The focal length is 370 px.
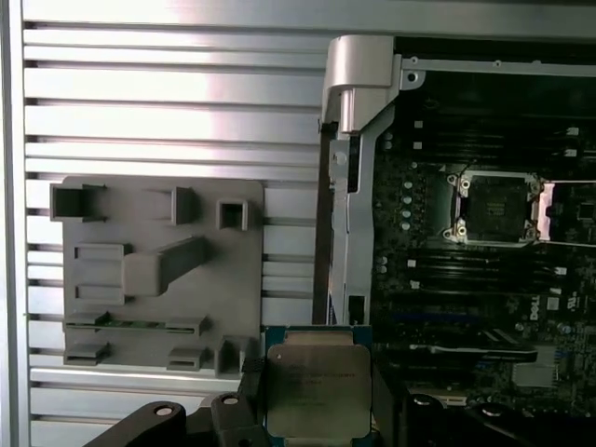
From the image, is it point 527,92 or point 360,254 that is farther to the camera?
point 527,92

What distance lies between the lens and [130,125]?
39.7 centimetres

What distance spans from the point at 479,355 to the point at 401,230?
0.132 meters

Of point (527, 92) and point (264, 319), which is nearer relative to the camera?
point (527, 92)

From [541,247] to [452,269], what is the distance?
9.4 cm

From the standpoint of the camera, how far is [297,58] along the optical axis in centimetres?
38.7

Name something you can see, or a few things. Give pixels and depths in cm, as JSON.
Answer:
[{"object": "cpu", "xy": [318, 392], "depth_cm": 15.0}]

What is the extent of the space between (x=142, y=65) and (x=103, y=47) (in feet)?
0.151

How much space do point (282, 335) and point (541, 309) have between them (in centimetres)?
34.6

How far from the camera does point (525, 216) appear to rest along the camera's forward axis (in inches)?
14.50

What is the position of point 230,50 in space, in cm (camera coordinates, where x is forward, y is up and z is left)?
(38.8, 18.7, 6.9)

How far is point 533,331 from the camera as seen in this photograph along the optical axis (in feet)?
1.252

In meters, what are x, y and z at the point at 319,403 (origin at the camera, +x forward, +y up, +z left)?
(0.150, -0.072, -0.010)

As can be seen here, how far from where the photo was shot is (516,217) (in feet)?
1.212

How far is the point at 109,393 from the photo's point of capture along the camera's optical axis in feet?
1.376

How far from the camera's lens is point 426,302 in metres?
0.381

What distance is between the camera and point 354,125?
0.742ft

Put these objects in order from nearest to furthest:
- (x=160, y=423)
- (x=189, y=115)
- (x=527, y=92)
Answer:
(x=160, y=423) < (x=527, y=92) < (x=189, y=115)
